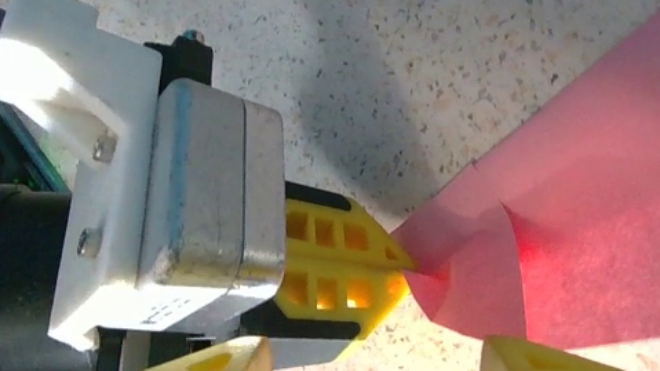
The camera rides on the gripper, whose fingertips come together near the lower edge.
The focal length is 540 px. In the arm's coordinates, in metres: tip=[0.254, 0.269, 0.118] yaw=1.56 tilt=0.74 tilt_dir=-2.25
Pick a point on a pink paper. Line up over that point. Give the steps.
Pink paper: at (648, 192)
Going straight down, the gripper lands at: (563, 256)
Gap right in the image ≈ 0.027 m
Gap up in the image ≈ 0.022 m
Image right, in the arm's axes = (cos(yaw), sin(yaw)) = (cos(1.56), sin(1.56)) = (0.011, 1.000)
Image up, in the arm's axes = (-sin(yaw), cos(yaw)) = (-1.000, 0.011)
Move = gap right × image right + gap up × image up = 0.027 × (0.011, 1.000) + 0.022 × (-1.000, 0.011) = (-0.022, 0.027) m
Goal = tip + move = (0.254, 0.269) + (-0.022, 0.027) = (0.232, 0.296) m
Distance to move = √((-0.022)² + 0.027²) = 0.035 m
Lined up to begin with (within 0.02 m)? 0.035 ≥ 0.02, so no
